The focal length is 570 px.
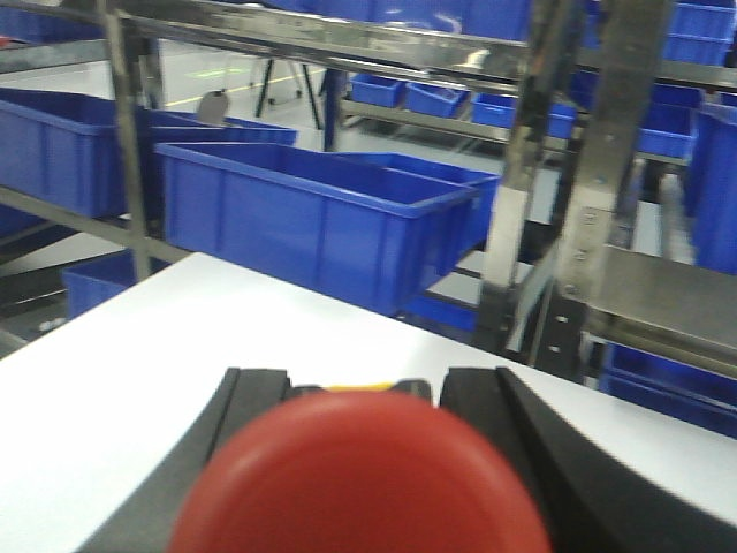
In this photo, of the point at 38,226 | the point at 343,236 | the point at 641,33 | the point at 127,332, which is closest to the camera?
the point at 641,33

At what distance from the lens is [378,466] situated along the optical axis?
0.07 m

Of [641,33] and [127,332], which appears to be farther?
[127,332]

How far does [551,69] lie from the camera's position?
0.63m

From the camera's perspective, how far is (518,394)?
0.11 meters

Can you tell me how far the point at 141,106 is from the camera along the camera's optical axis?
3.126ft

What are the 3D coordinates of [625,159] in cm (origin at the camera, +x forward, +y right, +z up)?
(65.6, 29.5, 11.5)

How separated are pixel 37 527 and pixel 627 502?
50.8 cm

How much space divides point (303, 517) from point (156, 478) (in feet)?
0.09

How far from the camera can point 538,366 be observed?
819mm

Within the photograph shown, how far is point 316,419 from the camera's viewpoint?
0.07 metres

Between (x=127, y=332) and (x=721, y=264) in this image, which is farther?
(x=127, y=332)

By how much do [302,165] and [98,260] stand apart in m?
0.70

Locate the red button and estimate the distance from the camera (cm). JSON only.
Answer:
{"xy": [359, 490], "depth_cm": 6.8}

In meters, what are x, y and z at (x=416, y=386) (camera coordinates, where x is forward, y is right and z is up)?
(0.098, 0.008, -0.022)

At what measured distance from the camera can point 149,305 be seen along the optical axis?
73.3cm

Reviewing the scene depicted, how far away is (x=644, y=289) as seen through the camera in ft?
1.89

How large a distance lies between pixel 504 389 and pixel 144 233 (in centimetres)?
102.1
